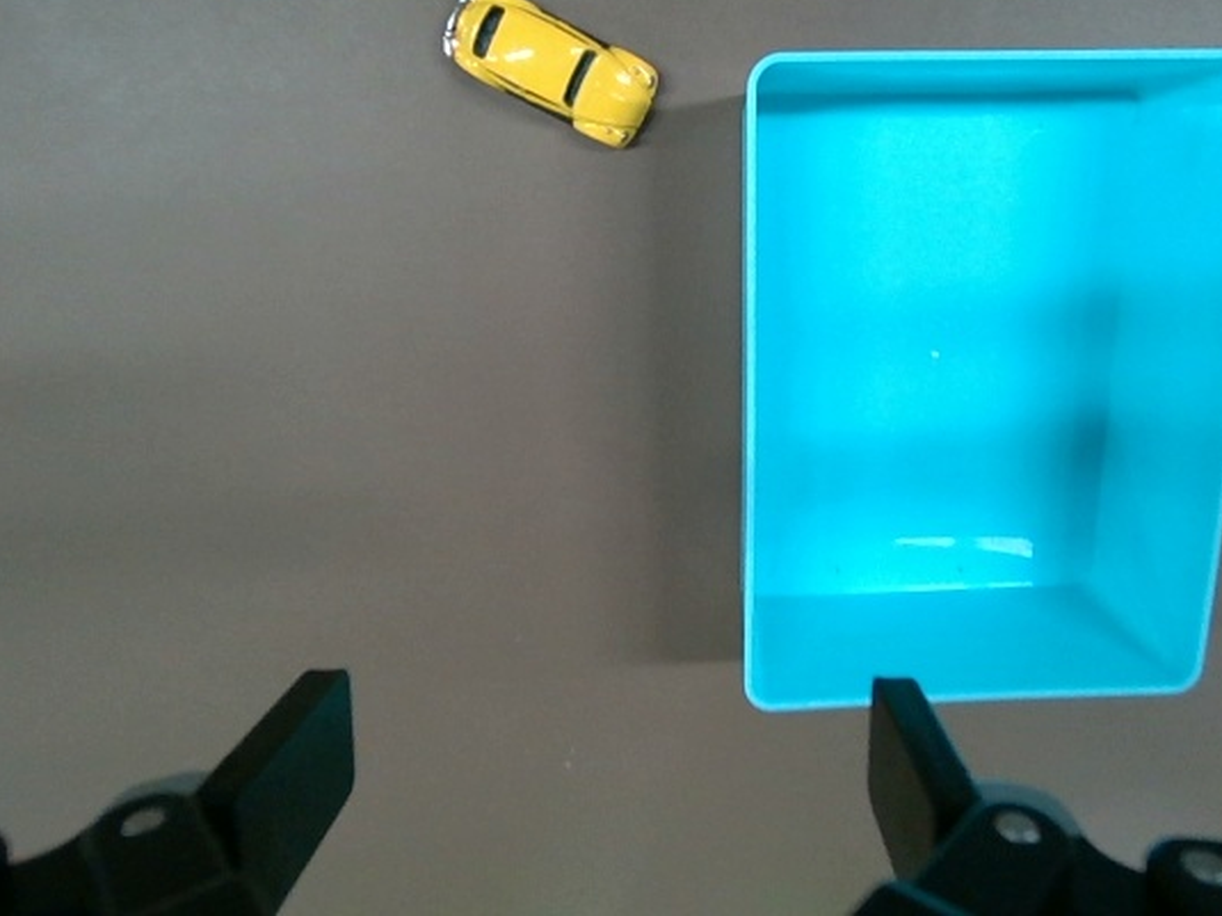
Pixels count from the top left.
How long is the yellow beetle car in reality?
11.2 cm.
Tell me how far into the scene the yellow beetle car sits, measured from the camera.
44.1 cm.
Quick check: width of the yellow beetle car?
4.3 cm.
